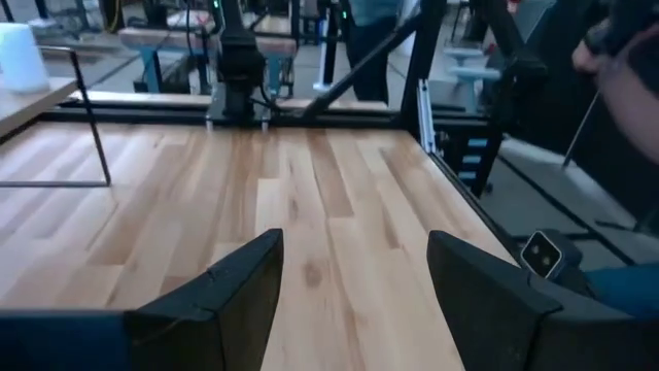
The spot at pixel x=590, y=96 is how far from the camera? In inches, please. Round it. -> 98 inches
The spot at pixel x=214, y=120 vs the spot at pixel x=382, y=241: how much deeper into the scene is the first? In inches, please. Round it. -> 9 inches
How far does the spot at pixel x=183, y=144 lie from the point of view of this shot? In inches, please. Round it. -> 23 inches
